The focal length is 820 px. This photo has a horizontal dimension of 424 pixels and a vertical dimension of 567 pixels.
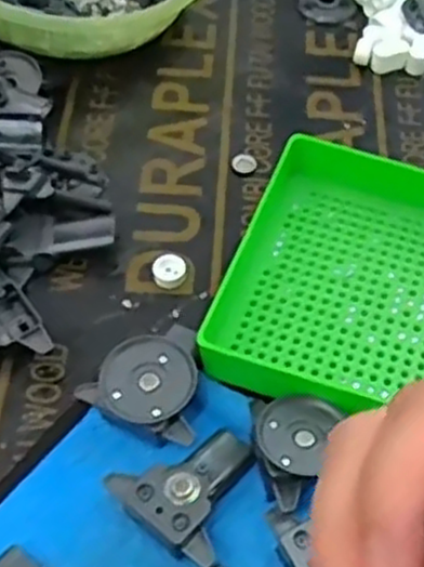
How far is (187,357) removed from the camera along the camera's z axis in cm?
38.5

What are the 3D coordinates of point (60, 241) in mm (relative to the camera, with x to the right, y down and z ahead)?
(-80, -22, 449)

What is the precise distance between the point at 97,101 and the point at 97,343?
0.180m

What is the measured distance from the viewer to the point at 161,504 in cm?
34.8

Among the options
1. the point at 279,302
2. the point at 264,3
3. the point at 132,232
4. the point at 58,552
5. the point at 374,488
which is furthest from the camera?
the point at 264,3

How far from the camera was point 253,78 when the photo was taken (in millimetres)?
541

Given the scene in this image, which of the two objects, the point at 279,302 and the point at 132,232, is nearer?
the point at 279,302

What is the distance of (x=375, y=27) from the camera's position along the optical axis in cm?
55.6

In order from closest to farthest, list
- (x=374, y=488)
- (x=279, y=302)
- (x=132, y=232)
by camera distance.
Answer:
1. (x=374, y=488)
2. (x=279, y=302)
3. (x=132, y=232)

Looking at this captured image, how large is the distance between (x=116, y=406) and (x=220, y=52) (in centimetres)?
28.3

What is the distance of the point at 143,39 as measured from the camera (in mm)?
535

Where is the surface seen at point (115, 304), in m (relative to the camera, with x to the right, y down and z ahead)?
(-0.050, 0.011, 0.440)

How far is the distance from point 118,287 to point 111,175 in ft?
0.259

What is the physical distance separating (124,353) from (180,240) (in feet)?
0.326

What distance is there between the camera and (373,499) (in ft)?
0.511

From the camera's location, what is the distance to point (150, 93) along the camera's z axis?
21.24 inches

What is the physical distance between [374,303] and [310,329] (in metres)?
0.038

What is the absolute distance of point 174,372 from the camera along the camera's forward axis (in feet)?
1.257

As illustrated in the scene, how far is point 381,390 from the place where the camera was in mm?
395

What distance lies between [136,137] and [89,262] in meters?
0.097

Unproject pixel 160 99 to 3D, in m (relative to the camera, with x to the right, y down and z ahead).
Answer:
(-0.032, -0.118, 0.534)

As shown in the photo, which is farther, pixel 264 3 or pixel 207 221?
pixel 264 3

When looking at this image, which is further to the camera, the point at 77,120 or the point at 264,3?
the point at 264,3
